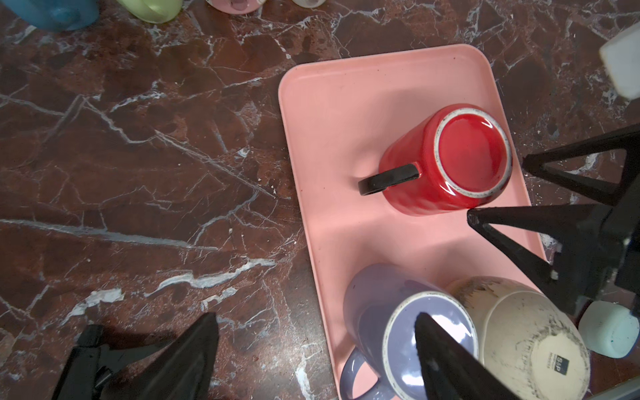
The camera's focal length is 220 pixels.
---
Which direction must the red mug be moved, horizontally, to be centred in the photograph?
left
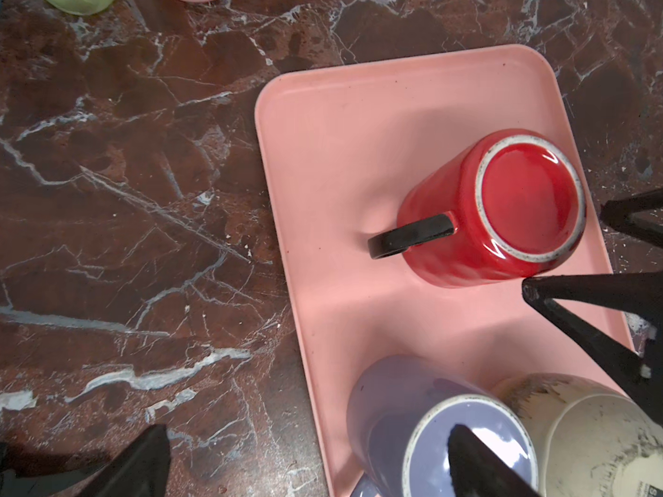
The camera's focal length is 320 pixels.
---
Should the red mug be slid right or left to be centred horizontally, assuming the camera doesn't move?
left
